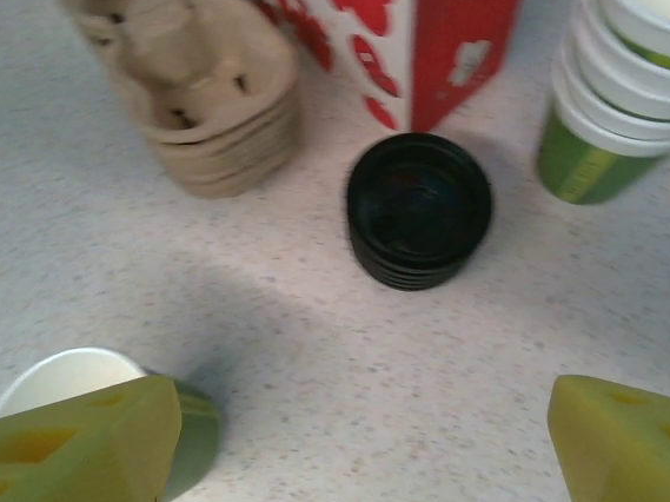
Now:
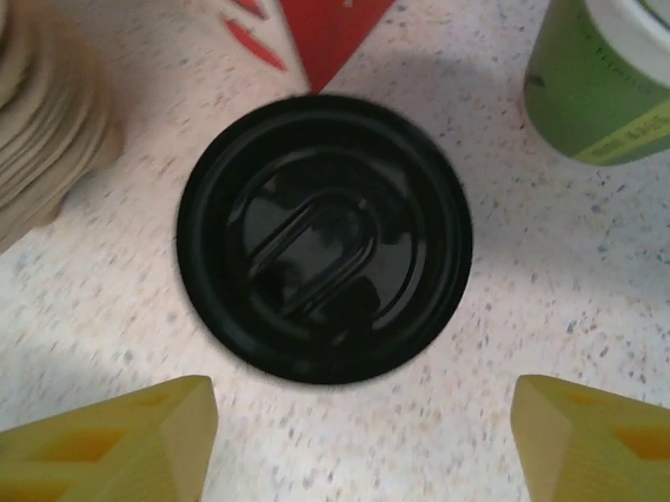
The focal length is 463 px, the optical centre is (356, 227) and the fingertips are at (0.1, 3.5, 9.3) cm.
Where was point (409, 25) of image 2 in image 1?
[469, 116]
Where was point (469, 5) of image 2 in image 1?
[506, 110]
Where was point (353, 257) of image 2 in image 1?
[426, 221]
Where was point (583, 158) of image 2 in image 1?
[565, 198]
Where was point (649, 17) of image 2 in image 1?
[582, 116]
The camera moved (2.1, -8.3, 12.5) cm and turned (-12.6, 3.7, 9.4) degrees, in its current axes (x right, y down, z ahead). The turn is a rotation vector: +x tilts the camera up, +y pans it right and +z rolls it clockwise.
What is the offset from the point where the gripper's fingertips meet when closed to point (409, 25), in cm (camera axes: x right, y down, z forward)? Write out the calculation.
In image 1: (469, 116)
Lens distortion: small
With the camera's turn undone = (469, 116) rotated by (12.6, -3.7, -9.4) degrees = (416, -13)
Disparity in y = -13 - 25 = -38 px
Pixels from centre = -13 - 227 = -240 px
Depth = (focal length · move down - pixels from centre · move ahead) / disparity = (463 · (-8.3) - (-240) · 12.5) / (-38) = (-3842.9 - (-3000)) / (-38) = -842.9 / (-38) = 22.2 cm
Right of the camera = (x - centre x) · depth / focal length = (409 - 356) · 22.2 / 463 = 2.5 cm
Down from the camera = (y - centre y) · depth / focal length = (25 - 227) · 22.2 / 463 = -9.7 cm
Offset = (right, down, depth) - fingertips = (2.5, -9.7, 22.2) - (0.1, 3.5, 9.3) = (2.4, -13.2, 12.9) cm
Between the fingers? no
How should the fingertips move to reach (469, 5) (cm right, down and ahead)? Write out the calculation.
In image 1: (506, 110)
Lens distortion: small
With the camera's turn undone = (506, 110) rotated by (12.6, -3.7, -9.4) degrees = (454, -26)
Disparity in y = -26 - 5 = -31 px
Pixels from centre = -26 - 227 = -253 px
Depth = (focal length · move down - pixels from centre · move ahead) / disparity = (463 · (-8.3) - (-253) · 12.5) / (-31) = (-3842.9 - (-3162.5)) / (-31) = -680.4 / (-31) = 21.9 cm
Right of the camera = (x - centre x) · depth / focal length = (469 - 356) · 21.9 / 463 = 5.3 cm
Down from the camera = (y - centre y) · depth / focal length = (5 - 227) · 21.9 / 463 = -10.5 cm
Offset = (right, down, depth) - fingertips = (5.3, -10.5, 21.9) - (0.1, 3.5, 9.3) = (5.2, -14.0, 12.6) cm
Between the fingers? no
